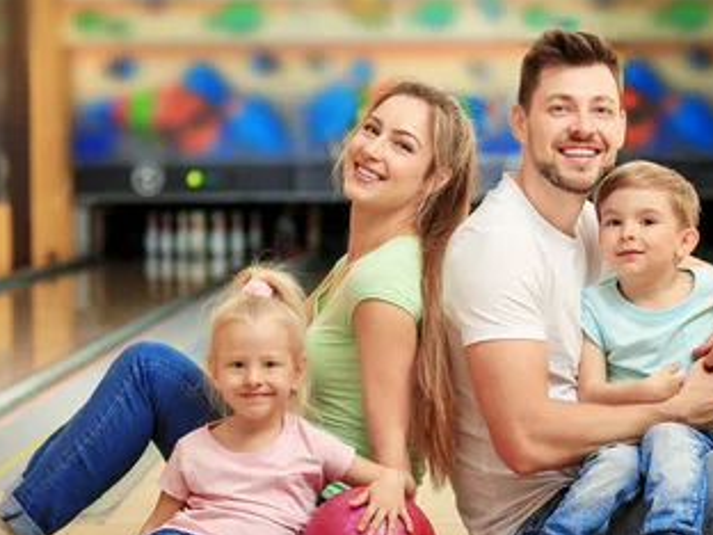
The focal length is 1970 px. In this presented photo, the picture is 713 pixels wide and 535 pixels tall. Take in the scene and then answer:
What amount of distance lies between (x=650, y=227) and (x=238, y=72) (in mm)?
11524

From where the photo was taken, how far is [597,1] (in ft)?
47.0

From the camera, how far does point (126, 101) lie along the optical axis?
14.5m

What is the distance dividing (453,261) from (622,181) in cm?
31

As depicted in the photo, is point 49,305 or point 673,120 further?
point 673,120

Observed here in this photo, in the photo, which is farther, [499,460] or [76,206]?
[76,206]

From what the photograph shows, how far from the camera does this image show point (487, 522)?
316cm

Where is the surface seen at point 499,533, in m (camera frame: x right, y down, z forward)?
(0.23, 0.43, 3.15)

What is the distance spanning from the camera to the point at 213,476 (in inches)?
121

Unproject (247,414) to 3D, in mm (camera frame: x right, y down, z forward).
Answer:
(-166, 226, 3028)

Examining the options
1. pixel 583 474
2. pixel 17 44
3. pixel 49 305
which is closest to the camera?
pixel 583 474

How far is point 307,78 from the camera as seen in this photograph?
14456mm

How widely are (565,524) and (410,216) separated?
0.60 m

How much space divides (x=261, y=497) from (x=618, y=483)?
1.81 ft

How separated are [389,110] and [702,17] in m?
11.6

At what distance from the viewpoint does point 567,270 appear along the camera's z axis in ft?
10.3

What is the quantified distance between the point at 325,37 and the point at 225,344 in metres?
11.5

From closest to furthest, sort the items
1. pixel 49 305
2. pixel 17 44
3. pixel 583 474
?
pixel 583 474 < pixel 49 305 < pixel 17 44

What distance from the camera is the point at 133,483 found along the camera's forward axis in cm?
466

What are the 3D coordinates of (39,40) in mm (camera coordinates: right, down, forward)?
(-2198, -1581, 13894)

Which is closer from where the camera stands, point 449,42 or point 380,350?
point 380,350

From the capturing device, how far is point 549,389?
3.13m

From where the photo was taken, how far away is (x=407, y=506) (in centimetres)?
303
